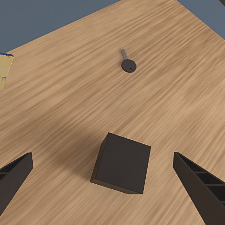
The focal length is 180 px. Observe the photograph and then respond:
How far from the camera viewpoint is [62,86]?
235 millimetres

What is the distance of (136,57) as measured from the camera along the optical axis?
0.283 meters

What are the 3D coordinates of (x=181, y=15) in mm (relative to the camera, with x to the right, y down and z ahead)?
(134, -187, 352)

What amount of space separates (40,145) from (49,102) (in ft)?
0.177

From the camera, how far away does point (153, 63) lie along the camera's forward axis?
0.286m

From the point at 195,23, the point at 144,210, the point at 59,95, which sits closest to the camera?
the point at 144,210

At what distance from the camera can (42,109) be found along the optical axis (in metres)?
0.216

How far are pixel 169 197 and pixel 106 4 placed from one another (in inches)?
12.54

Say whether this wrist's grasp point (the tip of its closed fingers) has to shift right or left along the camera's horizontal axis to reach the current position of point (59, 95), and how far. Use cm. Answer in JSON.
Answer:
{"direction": "left", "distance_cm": 6.0}

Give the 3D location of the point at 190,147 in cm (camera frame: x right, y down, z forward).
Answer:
(10.2, 4.5, 23.9)

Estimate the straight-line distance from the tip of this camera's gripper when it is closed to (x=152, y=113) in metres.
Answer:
0.133

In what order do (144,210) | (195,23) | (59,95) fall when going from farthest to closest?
(195,23) > (59,95) > (144,210)

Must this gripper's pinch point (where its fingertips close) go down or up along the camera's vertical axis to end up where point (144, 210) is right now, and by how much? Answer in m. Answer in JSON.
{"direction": "down", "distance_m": 0.070}

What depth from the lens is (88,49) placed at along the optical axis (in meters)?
0.269

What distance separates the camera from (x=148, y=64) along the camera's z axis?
0.926ft

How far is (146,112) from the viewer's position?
246 millimetres

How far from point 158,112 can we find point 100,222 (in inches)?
5.92

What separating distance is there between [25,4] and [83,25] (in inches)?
3.66

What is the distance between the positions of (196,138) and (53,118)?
0.188m

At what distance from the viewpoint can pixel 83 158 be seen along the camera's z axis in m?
0.204

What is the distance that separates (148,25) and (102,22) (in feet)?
0.274

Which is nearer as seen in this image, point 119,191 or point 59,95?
point 119,191

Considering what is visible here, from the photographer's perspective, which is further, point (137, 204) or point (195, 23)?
point (195, 23)

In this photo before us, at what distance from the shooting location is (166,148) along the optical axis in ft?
0.758

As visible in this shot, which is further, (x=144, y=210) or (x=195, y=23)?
(x=195, y=23)

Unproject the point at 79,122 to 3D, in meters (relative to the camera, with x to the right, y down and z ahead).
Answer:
(-0.040, 0.012, 0.220)

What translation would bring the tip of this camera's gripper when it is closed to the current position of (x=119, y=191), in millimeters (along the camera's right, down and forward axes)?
(14, 51, 62)
